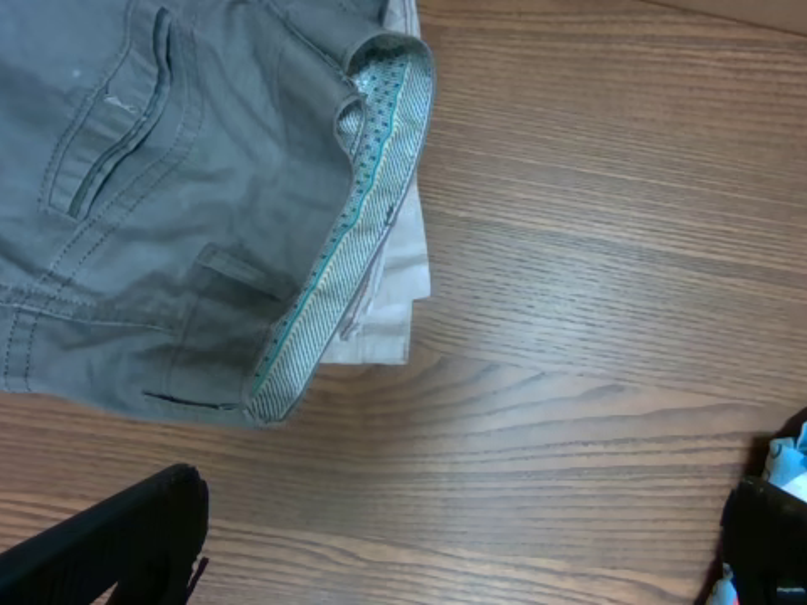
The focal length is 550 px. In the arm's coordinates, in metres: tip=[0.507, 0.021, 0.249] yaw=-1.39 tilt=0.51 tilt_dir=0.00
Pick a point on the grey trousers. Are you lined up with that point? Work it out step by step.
Grey trousers: at (81, 185)
Where the gripper would land: (428, 374)
Gap right in the image ≈ -0.162 m
Gap up in the image ≈ 0.093 m
Image right, in the arm's axes = (cos(yaw), sin(yaw)) = (cos(-1.39), sin(-1.39)) = (0.180, -0.984)
Image up, in the arm's axes = (-sin(yaw), cos(yaw)) = (0.984, 0.180)
Move = gap right * image right + gap up * image up = -0.162 * (0.180, -0.984) + 0.093 * (0.984, 0.180) = (0.062, 0.176) m
Target = tip + move = (0.507, 0.021) + (0.062, 0.176) = (0.569, 0.197) m
Distance to move = sqrt(0.062^2 + 0.176^2) = 0.187 m
Lined up (within 0.02 m)? 0.187 >= 0.02, so no
